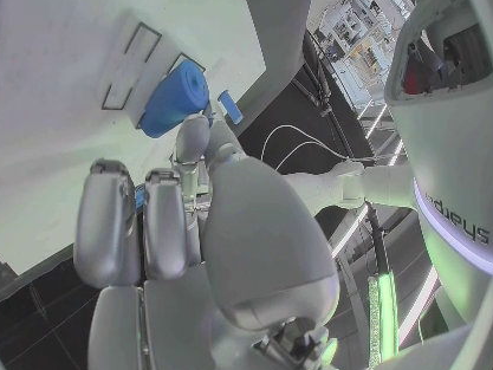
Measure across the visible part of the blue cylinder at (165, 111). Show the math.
Actual span ≈ 6.0 cm
Edge pixels: (145, 132), (202, 75)
Span in pixels = √((202 - 145)² + (132 - 75)²) = 81 px
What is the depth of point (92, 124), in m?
0.10
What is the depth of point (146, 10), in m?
0.07
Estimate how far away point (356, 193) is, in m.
0.37
